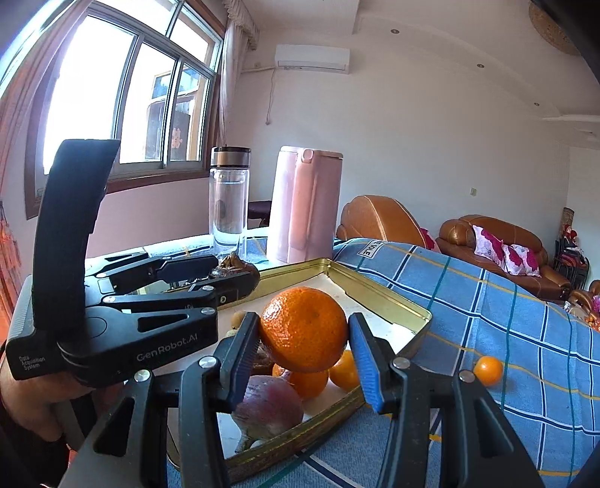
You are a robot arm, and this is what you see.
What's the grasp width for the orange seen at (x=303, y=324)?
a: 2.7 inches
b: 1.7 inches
b
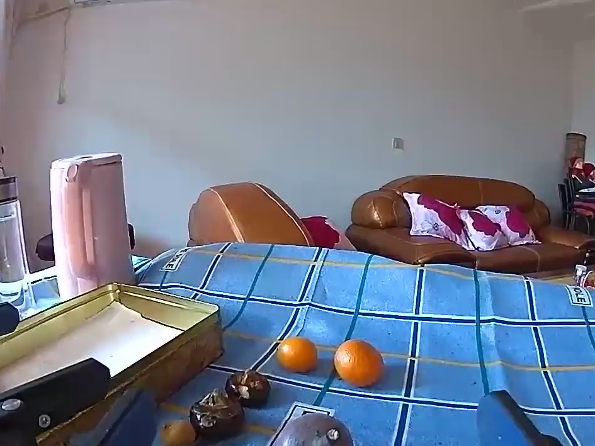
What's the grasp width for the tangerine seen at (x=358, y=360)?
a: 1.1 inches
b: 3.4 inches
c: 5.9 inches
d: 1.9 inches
d
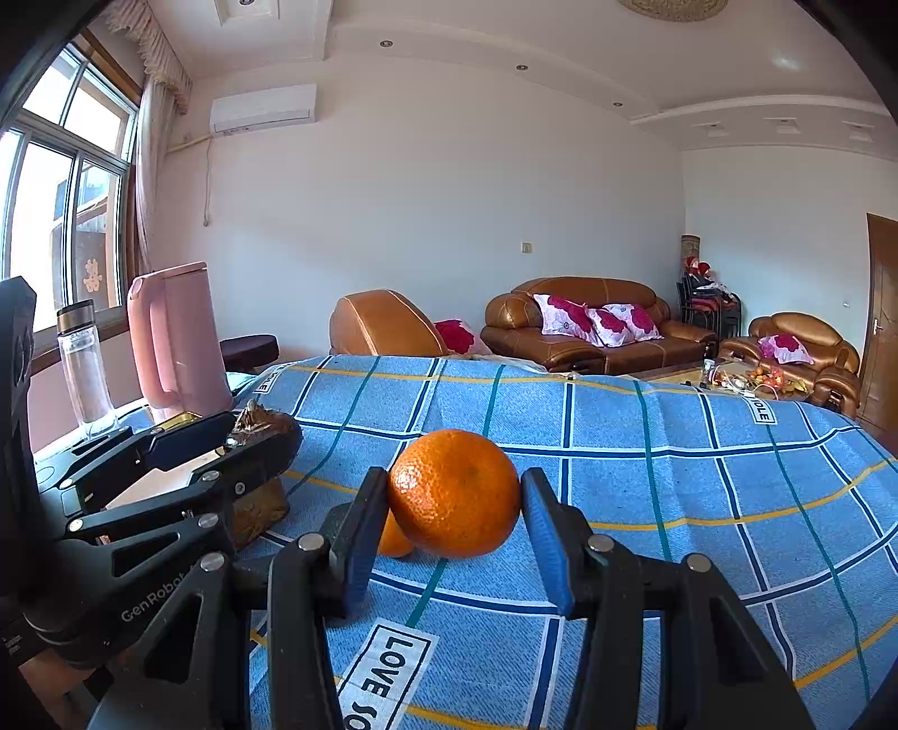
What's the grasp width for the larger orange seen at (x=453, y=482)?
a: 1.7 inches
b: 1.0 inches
a
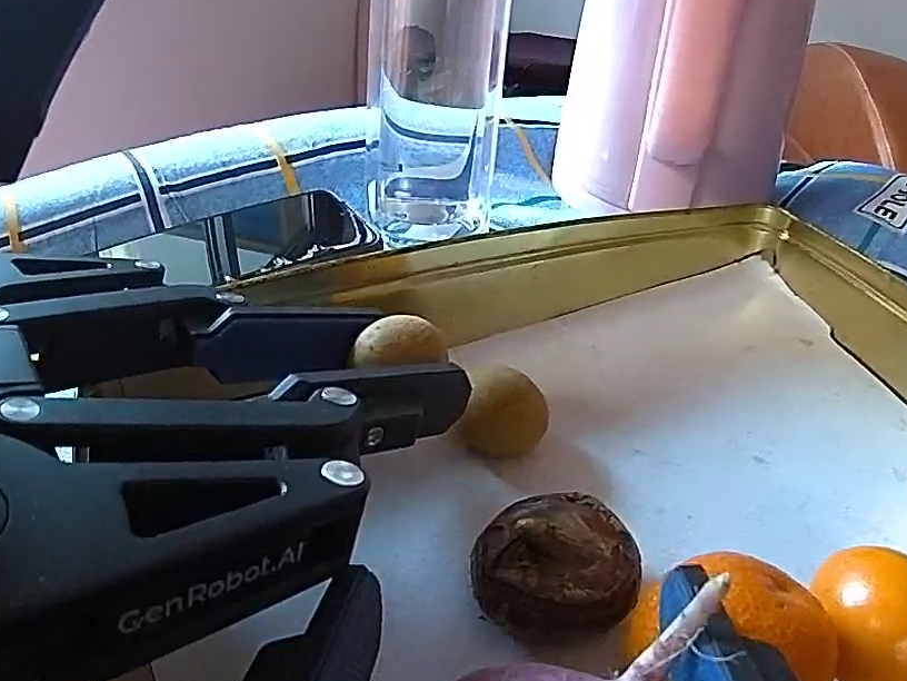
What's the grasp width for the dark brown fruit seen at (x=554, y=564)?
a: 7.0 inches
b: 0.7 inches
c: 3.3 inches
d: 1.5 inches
d
